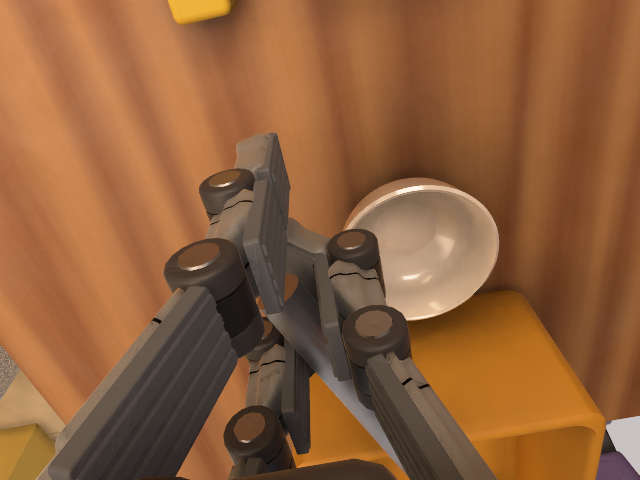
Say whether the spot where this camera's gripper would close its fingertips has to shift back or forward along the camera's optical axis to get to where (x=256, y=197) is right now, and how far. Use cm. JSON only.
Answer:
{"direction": "back", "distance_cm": 4.4}

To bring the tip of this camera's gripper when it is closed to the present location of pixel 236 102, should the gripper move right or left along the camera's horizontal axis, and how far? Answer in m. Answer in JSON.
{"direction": "left", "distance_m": 0.031}

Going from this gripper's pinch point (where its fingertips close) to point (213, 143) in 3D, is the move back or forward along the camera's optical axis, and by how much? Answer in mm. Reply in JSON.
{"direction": "forward", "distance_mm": 63}

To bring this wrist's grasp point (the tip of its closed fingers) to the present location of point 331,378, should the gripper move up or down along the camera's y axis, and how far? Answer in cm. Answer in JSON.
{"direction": "down", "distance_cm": 3.7}

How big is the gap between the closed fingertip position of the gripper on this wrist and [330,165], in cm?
8.4

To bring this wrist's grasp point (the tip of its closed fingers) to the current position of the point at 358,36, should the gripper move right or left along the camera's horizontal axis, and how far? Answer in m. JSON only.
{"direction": "right", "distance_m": 0.022}

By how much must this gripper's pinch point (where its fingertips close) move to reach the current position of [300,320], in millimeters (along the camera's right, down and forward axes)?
(1, 18, -23)

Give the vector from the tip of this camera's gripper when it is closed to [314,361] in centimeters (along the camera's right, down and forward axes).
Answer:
(0.4, 3.1, -1.5)

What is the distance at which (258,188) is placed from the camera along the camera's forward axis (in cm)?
11.4

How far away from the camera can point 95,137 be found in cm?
21.3

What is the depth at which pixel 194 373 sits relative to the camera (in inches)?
3.13

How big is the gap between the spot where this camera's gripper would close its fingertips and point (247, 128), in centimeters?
8.7

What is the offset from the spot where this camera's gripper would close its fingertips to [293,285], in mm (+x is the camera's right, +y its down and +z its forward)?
(-1, 8, -23)

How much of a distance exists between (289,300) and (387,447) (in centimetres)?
7.2

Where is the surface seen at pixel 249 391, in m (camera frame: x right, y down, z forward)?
(-0.021, 0.045, 0.138)

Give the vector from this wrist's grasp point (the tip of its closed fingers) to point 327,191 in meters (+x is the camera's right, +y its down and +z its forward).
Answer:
(0.010, -0.029, 0.079)

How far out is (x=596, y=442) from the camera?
0.206 meters

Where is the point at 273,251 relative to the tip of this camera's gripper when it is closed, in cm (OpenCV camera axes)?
(-0.4, -0.2, -5.1)
